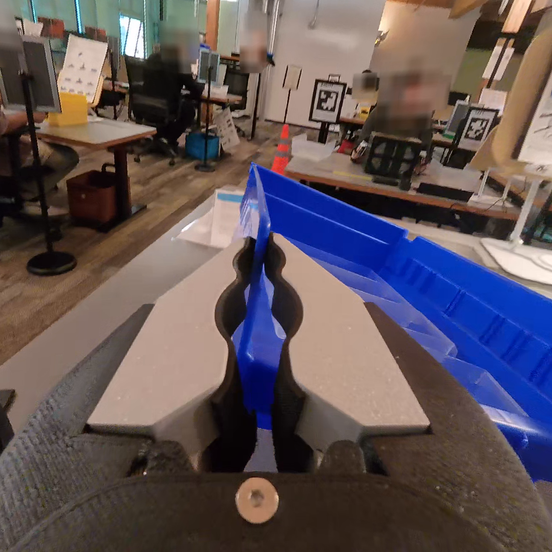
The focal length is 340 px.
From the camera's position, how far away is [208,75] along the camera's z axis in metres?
3.563

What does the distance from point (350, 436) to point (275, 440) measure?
194 mm

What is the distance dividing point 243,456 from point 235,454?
12 millimetres

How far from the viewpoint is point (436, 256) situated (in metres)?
0.345

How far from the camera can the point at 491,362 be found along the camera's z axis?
0.260m

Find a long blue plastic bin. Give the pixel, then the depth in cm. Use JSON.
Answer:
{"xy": [511, 325], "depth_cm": 25.6}

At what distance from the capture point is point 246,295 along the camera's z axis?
142mm

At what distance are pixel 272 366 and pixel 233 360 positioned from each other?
0.051 meters

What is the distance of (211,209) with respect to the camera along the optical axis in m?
0.639

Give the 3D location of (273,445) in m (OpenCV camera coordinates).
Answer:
(-0.004, 0.124, 0.256)

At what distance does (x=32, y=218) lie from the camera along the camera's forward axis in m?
2.074

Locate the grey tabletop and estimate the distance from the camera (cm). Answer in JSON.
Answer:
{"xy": [112, 293], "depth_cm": 37.9}

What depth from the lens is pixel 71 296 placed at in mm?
1697

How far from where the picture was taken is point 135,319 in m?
0.087

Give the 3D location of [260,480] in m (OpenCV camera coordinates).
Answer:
(-0.003, 0.031, 0.054)

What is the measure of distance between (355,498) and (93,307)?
1.205 feet
